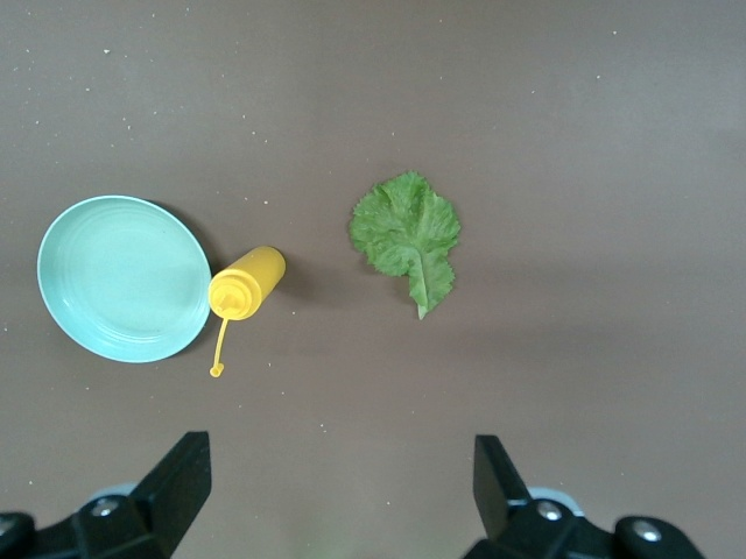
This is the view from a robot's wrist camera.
Input: To put a marker next to the green lettuce leaf on the side farthest from the yellow squeeze bottle at column 239, row 288, should it go on the left or right of the green lettuce leaf in the photo?
Output: Right
Input: If someone blew on the yellow squeeze bottle at column 239, row 288 from the side facing away from the middle of the photo, which way would it drift in the image, left or right?
Output: Right
